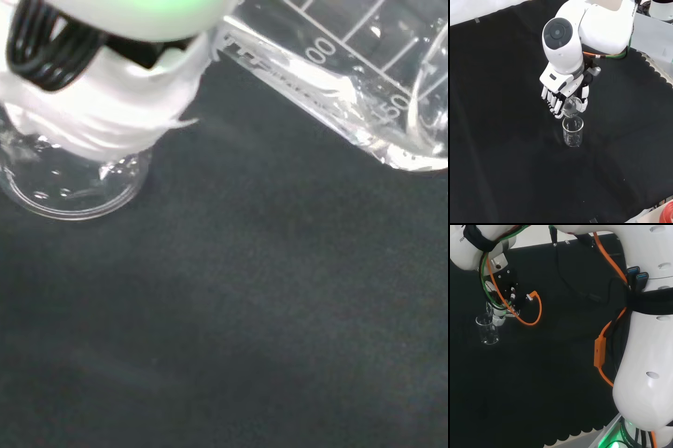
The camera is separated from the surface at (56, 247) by 8 inches.
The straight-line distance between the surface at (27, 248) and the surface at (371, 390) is 5 inches.
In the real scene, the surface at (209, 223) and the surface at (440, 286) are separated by 4 inches, point to point.
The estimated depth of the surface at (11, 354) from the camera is 8 inches.
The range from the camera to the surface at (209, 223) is 9 inches.
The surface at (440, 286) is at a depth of 9 inches.
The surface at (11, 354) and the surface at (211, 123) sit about 5 inches from each other.
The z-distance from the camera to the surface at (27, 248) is 8 inches.
